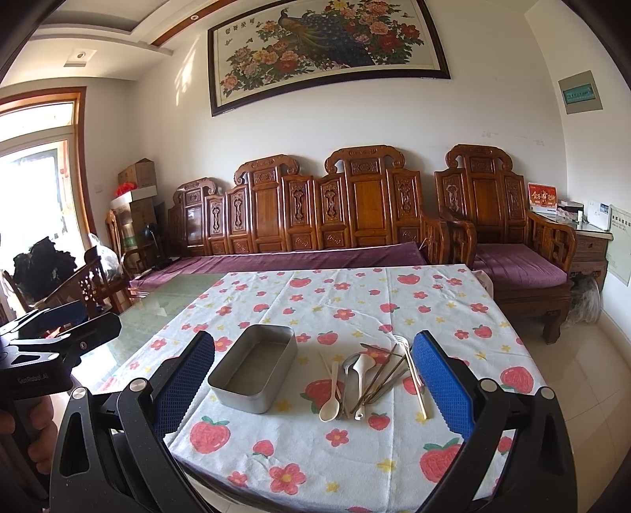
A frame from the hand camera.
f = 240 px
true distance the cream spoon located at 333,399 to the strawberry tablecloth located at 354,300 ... 0.36 metres
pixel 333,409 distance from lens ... 0.36 metres
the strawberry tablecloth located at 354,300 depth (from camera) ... 0.71 metres
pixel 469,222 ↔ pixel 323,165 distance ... 1.03 metres
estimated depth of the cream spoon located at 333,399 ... 0.38 metres
